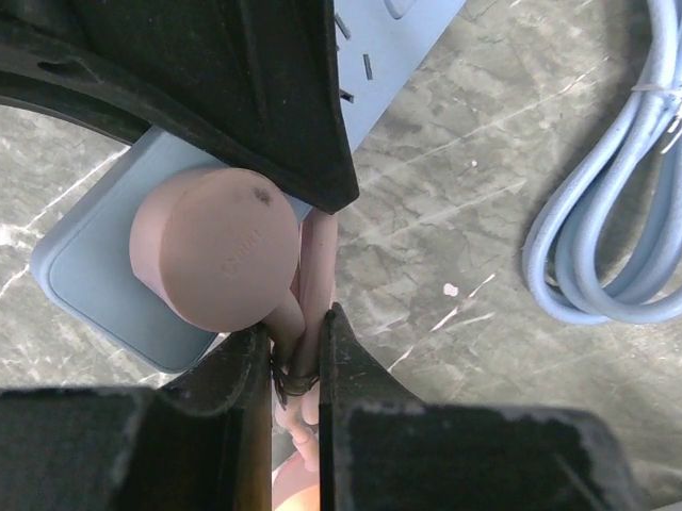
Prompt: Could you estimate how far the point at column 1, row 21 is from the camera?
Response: 65 mm

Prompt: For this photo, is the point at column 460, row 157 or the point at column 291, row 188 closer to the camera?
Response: the point at column 291, row 188

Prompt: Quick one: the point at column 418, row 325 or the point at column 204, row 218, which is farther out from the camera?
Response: the point at column 418, row 325

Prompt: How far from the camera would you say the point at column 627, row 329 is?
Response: 209 mm

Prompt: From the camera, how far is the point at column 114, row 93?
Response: 86 mm

